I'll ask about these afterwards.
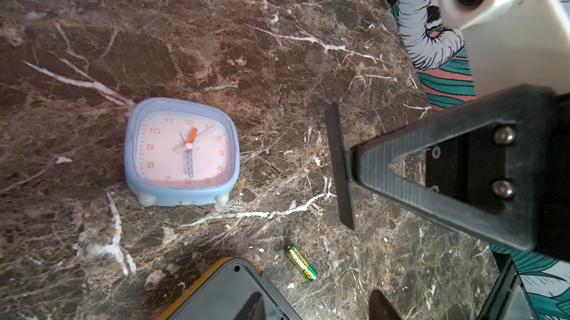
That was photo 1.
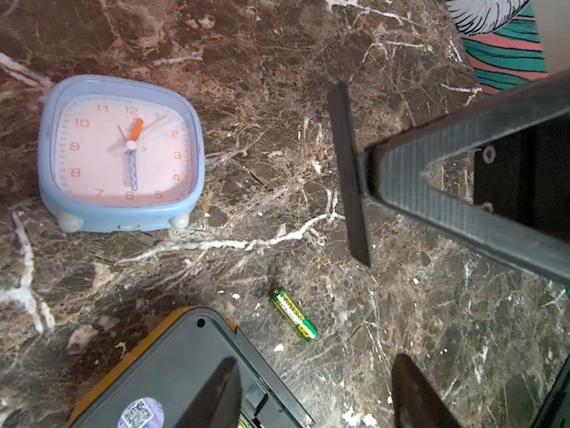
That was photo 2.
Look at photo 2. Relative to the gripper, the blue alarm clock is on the left.
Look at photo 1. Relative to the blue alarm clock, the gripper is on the right.
